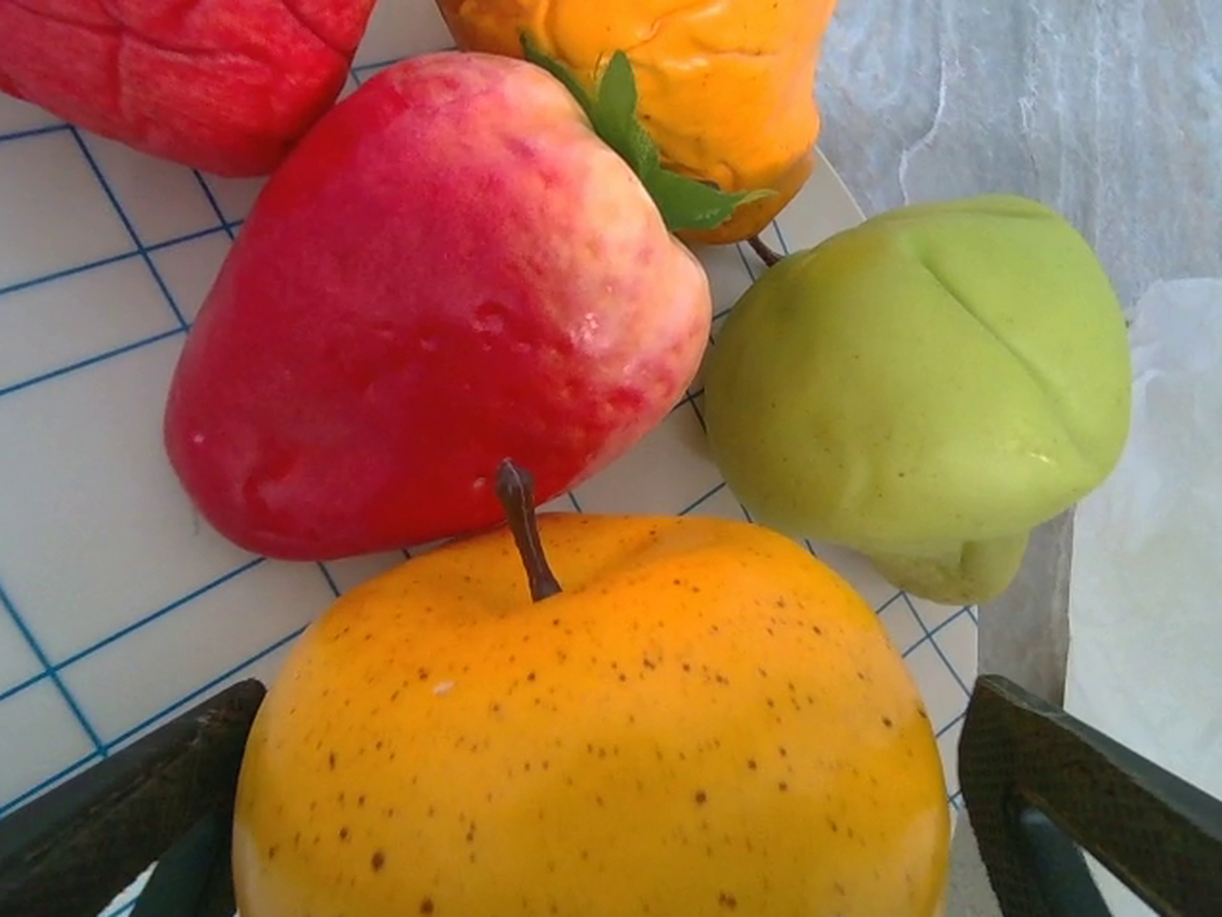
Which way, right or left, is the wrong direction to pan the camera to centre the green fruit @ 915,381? Left.
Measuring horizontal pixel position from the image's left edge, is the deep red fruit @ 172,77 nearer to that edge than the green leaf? Yes.
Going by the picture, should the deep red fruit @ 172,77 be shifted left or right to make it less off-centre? Right.
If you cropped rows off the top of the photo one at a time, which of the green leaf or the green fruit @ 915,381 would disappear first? The green leaf.
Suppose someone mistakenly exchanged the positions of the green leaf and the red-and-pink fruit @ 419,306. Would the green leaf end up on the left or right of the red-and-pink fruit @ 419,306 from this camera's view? Left.
